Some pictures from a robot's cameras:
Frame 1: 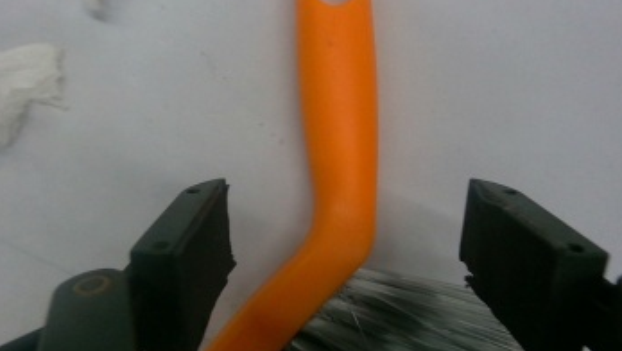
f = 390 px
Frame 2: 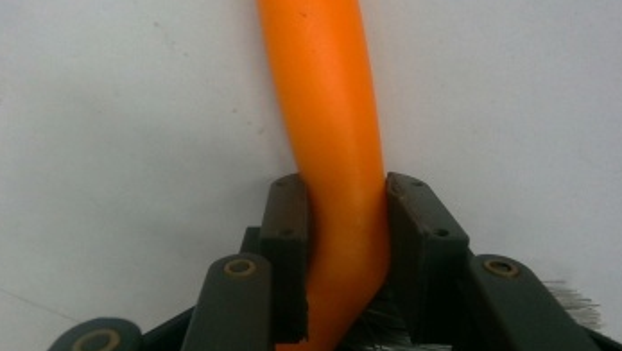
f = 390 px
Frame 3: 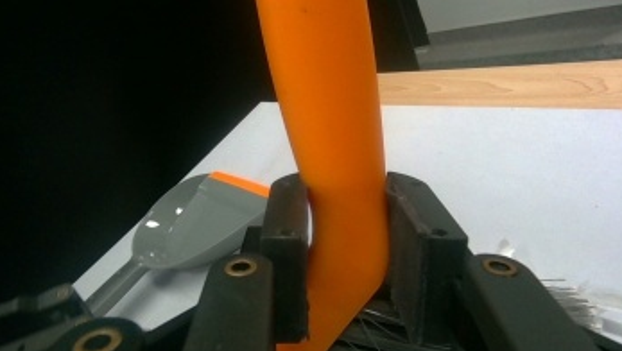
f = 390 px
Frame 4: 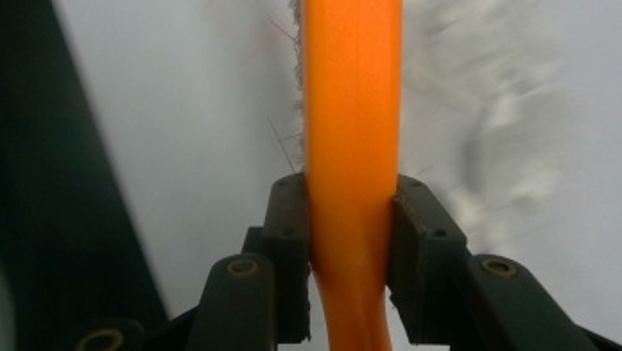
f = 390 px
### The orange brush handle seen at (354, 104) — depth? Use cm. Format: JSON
{"answer_cm": 8.7}

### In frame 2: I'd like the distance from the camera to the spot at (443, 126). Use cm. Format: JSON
{"answer_cm": 11.0}

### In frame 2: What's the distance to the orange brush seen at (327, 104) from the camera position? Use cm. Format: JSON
{"answer_cm": 8.2}

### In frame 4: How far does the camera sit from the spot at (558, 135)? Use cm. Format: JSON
{"answer_cm": 19.9}

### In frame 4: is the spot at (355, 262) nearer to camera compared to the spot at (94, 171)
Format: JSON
{"answer": true}

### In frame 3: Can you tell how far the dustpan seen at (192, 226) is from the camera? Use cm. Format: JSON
{"answer_cm": 46.8}

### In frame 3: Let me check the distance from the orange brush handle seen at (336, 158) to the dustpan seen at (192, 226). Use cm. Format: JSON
{"answer_cm": 41.1}

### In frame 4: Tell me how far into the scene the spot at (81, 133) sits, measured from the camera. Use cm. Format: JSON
{"answer_cm": 22.1}

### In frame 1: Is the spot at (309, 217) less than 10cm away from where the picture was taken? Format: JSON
{"answer": false}

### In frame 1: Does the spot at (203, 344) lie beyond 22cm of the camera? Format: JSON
{"answer": false}

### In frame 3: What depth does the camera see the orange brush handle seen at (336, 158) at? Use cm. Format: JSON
{"answer_cm": 9.0}

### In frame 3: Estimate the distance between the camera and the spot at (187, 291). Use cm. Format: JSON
{"answer_cm": 38.5}

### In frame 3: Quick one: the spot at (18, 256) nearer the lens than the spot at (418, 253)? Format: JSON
{"answer": false}

